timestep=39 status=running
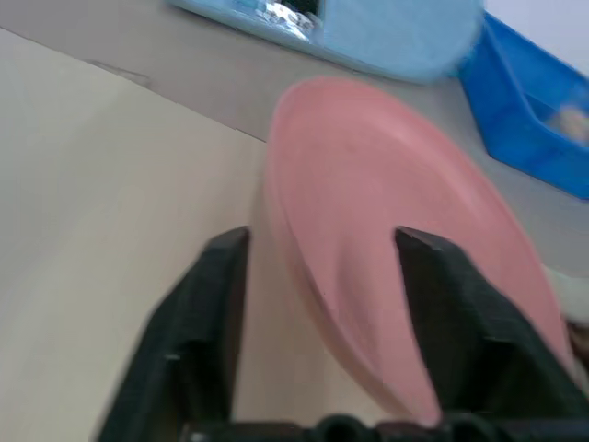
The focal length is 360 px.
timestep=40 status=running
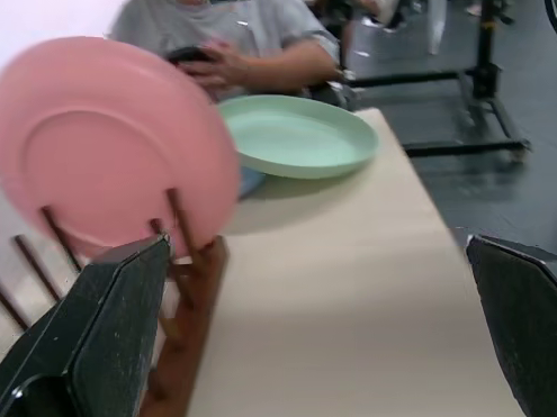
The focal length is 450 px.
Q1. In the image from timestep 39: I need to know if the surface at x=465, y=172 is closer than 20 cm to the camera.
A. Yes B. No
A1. B

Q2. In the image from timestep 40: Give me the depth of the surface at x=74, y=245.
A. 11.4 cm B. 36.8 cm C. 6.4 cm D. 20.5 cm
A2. B

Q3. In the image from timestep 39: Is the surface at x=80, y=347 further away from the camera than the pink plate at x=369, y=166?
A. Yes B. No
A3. B

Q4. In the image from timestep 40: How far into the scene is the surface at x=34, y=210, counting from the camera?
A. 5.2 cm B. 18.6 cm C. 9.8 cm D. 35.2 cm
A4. D

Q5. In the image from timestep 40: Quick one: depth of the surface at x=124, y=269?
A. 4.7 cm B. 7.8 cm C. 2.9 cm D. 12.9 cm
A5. B

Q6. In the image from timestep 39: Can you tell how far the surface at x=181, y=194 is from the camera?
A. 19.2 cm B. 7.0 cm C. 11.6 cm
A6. A

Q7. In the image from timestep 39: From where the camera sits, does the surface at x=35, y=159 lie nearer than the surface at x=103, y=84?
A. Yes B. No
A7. A

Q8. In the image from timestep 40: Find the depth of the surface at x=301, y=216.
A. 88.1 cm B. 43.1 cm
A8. B

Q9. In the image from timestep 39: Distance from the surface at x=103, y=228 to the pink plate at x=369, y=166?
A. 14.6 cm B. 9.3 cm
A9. A

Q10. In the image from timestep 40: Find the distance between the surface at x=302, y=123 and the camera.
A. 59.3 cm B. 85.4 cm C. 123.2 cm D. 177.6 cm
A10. A

